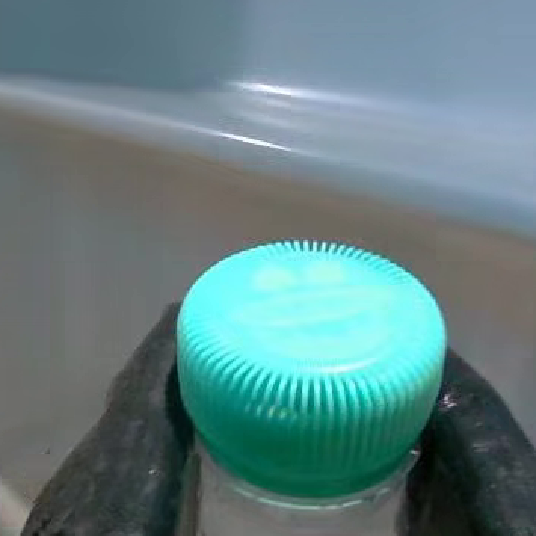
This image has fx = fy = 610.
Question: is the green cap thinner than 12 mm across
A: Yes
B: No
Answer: B

